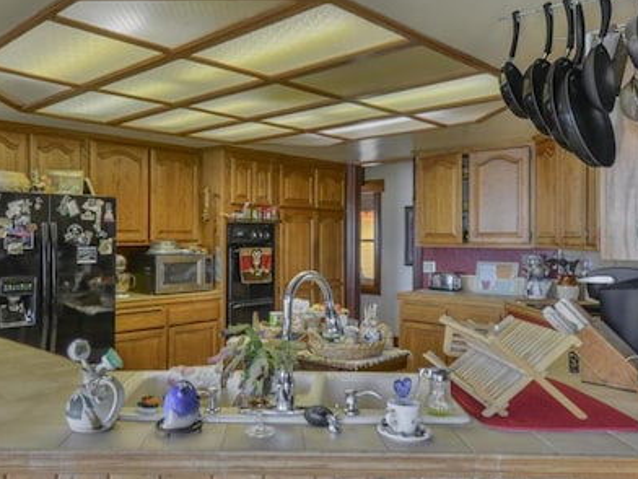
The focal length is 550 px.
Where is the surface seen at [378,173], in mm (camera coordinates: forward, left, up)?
(7143, -730, 842)

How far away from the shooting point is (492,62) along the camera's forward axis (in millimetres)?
2679

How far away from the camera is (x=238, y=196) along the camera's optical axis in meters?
5.19

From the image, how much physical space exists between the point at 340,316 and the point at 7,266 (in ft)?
7.45

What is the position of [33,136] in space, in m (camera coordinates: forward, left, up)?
(3.99, 2.20, 0.79)

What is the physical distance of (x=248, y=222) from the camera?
5.17 meters

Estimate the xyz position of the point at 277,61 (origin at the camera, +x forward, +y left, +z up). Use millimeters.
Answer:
(2438, 191, 794)

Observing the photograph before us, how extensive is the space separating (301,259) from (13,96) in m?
3.37

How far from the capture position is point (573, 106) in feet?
5.38

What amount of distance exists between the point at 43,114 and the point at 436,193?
3253 millimetres

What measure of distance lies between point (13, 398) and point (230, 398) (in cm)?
61

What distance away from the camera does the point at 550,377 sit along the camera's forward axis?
1.80m

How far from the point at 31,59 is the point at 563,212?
3.50 metres

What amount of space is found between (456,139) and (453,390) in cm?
348

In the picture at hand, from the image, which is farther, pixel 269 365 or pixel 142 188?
pixel 142 188

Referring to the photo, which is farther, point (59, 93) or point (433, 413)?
point (59, 93)

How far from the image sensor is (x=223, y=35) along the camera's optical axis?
2.12 metres

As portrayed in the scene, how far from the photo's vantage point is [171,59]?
2.36m

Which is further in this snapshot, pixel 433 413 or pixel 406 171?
pixel 406 171

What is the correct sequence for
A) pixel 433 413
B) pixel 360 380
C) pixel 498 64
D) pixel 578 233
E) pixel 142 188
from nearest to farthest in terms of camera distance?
pixel 433 413 < pixel 360 380 < pixel 498 64 < pixel 578 233 < pixel 142 188

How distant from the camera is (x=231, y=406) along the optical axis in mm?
1507

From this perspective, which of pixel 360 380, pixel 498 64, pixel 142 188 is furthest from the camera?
pixel 142 188

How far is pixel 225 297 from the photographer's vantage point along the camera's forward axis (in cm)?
503
